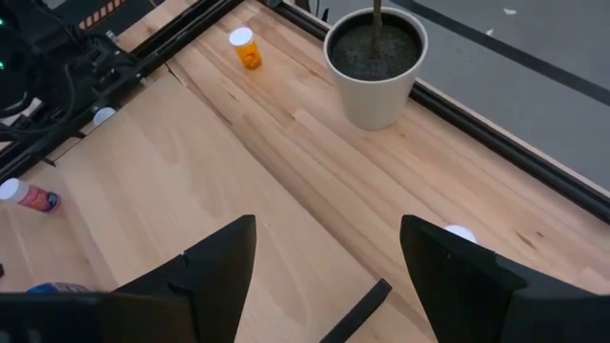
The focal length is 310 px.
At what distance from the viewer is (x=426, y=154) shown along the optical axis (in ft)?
1.548

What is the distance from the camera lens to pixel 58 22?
49.3 cm

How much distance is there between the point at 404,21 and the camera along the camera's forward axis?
1.378ft

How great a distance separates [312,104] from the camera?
0.551 m

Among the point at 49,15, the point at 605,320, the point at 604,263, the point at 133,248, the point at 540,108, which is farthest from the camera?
the point at 540,108

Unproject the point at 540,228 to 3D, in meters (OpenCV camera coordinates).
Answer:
(0.313, 0.071, 0.400)

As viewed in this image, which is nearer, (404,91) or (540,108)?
(404,91)

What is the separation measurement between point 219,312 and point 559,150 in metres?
1.649

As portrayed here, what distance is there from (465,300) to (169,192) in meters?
0.339

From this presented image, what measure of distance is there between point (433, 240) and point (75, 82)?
1.763ft

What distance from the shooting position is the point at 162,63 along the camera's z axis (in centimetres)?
67.3

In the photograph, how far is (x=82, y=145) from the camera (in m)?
0.410

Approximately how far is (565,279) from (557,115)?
1.326 meters

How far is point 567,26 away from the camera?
60.15 inches

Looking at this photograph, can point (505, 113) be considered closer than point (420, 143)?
No

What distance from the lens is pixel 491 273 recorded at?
2.57 inches

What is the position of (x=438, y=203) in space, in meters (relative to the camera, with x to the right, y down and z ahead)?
(0.195, 0.042, 0.438)
